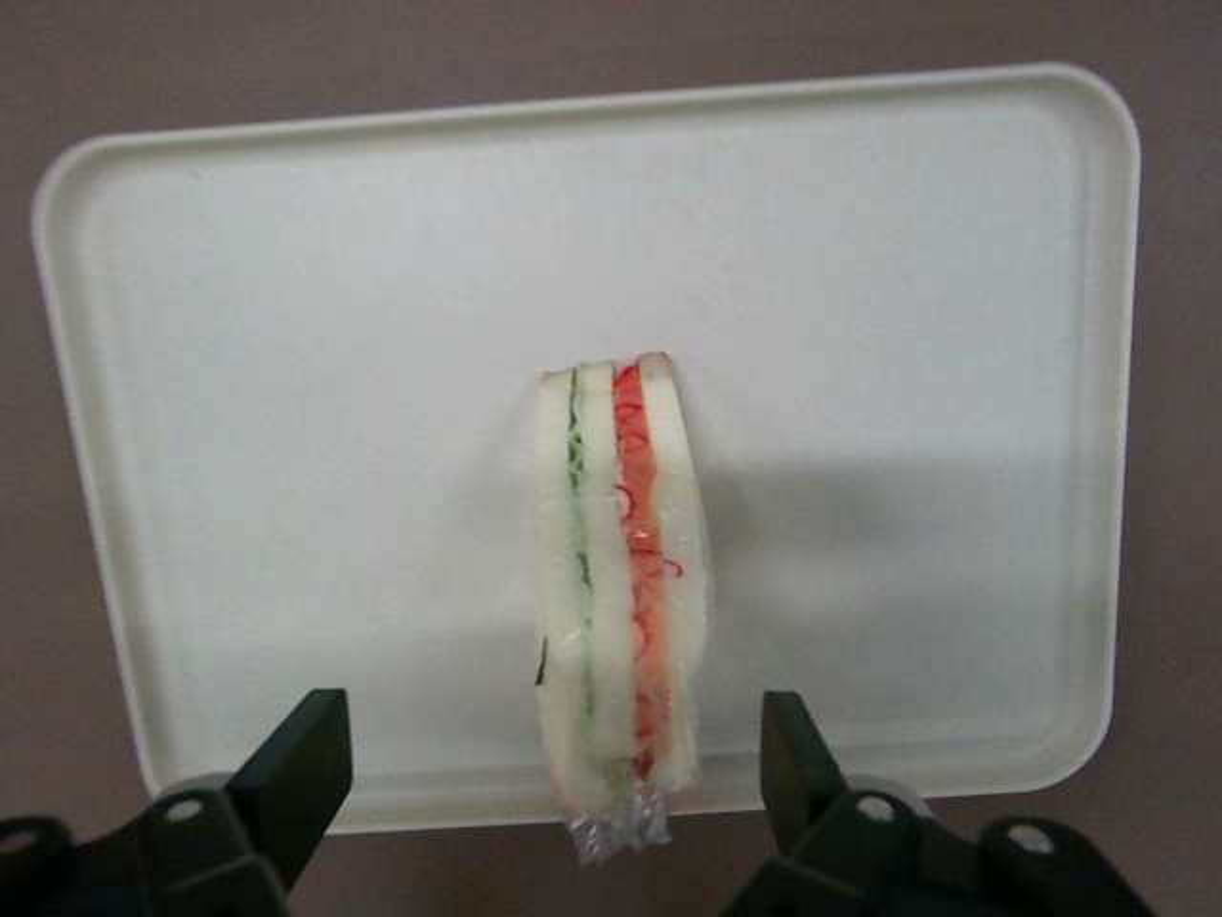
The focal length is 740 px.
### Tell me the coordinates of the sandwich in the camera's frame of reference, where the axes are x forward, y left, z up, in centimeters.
(20.9, -0.1, -2.9)

